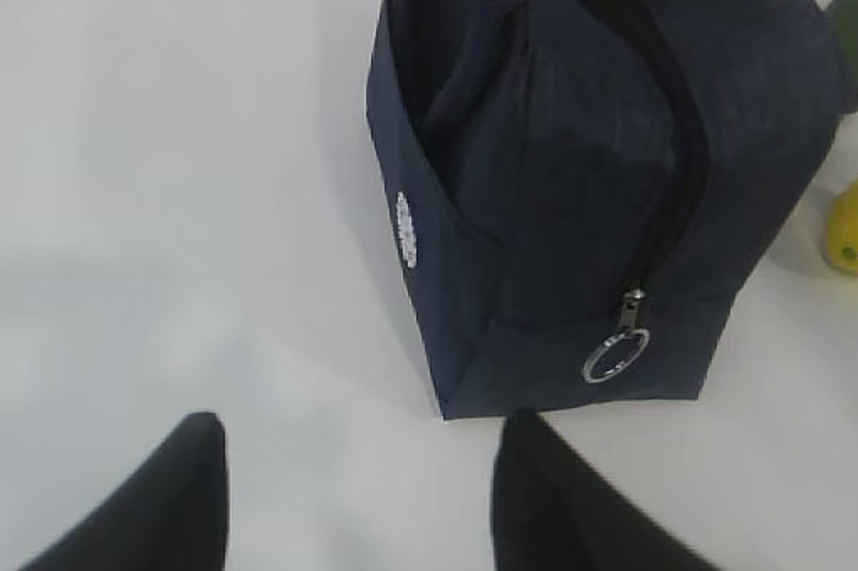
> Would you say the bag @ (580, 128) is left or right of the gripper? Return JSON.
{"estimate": "right"}
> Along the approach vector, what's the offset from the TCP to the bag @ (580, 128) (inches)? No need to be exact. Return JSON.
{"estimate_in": 6}
